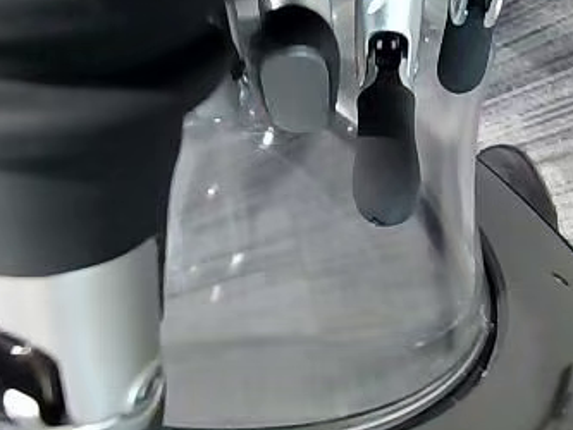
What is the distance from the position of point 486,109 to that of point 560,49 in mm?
88

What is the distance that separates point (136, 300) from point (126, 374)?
0.014 meters

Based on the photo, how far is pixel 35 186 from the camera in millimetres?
65

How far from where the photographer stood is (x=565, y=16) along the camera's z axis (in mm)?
483

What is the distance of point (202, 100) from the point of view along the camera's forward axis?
71 mm

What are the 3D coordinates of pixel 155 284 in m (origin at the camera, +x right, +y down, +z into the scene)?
(-0.020, 0.011, 0.087)

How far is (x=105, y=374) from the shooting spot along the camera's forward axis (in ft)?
0.287

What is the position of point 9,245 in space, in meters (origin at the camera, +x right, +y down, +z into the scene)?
(-0.033, 0.004, 0.068)

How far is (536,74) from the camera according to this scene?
50.6 cm

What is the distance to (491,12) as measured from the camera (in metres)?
0.142

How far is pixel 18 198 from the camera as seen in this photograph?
65 millimetres

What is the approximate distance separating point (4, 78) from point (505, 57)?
54.7cm

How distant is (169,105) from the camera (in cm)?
6.5

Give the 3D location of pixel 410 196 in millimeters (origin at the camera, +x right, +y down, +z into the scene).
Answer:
(25, -4, 105)

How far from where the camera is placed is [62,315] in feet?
0.257

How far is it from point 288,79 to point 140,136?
0.086m
